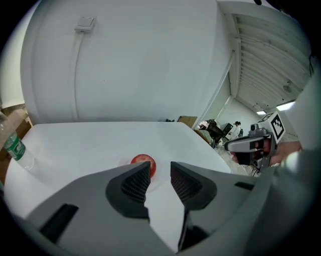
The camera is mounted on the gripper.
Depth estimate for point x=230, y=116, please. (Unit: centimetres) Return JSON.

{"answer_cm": 373.2}

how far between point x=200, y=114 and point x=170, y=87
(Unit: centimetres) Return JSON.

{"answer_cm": 106.6}

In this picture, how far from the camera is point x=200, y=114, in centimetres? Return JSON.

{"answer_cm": 139.8}

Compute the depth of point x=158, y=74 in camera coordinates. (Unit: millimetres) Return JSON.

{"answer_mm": 460}

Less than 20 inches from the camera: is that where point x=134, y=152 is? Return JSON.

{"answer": true}

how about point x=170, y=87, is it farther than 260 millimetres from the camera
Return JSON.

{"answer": true}

